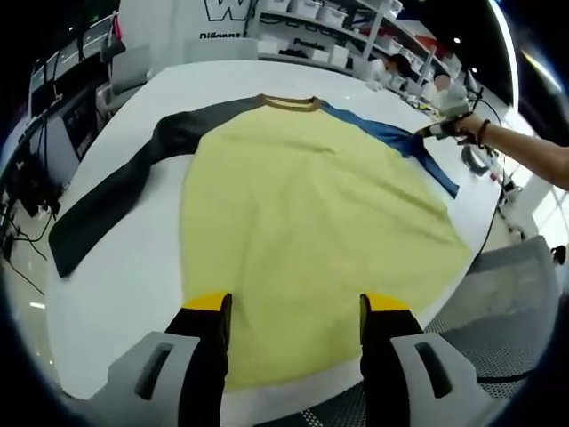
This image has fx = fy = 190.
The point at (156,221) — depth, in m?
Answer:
0.142 m.
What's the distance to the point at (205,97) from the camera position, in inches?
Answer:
12.7 in.
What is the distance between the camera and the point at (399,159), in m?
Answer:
0.291 m.
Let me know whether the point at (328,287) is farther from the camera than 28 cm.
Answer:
No.
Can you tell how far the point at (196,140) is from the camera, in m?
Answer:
0.215 m.
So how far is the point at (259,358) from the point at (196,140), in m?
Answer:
0.250 m.
